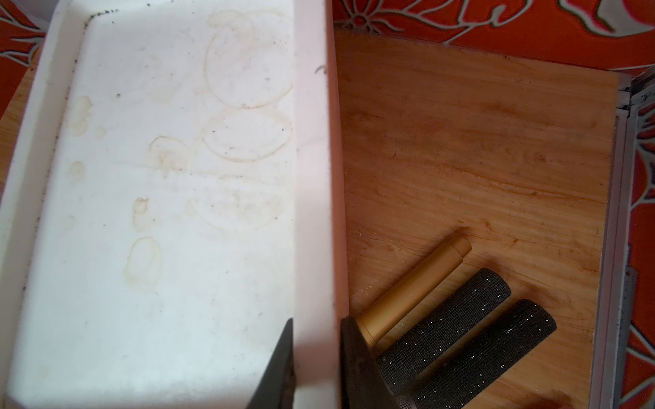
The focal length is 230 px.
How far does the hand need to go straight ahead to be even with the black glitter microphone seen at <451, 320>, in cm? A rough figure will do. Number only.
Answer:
14
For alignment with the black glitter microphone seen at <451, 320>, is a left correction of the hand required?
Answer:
No.
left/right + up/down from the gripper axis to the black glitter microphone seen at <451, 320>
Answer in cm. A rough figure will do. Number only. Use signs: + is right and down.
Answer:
(16, 17)
